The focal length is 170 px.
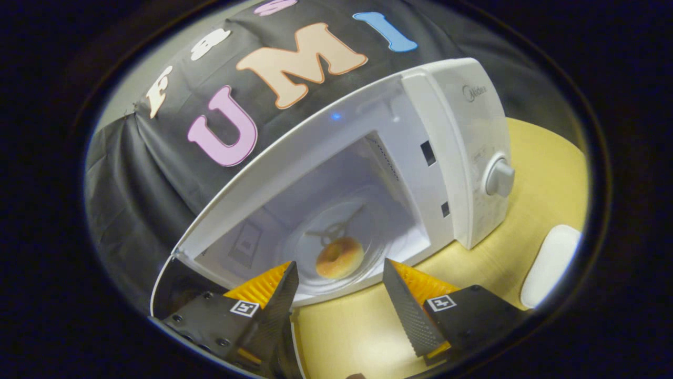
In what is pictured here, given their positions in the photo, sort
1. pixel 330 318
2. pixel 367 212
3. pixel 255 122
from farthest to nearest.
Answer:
pixel 255 122
pixel 367 212
pixel 330 318

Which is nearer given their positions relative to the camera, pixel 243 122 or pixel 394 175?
pixel 394 175

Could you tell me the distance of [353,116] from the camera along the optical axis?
10.2 centimetres

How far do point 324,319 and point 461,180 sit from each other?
0.309 metres

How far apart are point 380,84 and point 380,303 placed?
297mm

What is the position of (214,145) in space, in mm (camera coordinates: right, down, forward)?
(-438, -193, 460)

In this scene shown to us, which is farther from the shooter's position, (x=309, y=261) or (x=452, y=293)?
(x=309, y=261)

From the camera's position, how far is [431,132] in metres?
0.106

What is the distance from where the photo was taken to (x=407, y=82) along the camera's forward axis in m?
0.083

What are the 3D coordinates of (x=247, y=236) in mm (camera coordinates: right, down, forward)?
(-194, 107, 314)

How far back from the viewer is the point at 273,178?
116 mm

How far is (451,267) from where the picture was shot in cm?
17.6

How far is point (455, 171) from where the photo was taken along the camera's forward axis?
11.3cm

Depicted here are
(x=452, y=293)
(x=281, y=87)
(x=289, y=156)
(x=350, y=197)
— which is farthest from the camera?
(x=281, y=87)

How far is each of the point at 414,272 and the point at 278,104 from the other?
1.889 feet

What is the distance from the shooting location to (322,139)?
0.353 ft

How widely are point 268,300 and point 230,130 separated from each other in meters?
0.594

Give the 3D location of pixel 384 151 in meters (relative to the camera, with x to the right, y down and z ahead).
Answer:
(0.039, -0.039, 0.132)

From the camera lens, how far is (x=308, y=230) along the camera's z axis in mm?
365

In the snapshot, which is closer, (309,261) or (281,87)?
(309,261)

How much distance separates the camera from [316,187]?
0.400 m

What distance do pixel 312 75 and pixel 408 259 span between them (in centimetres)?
59.8
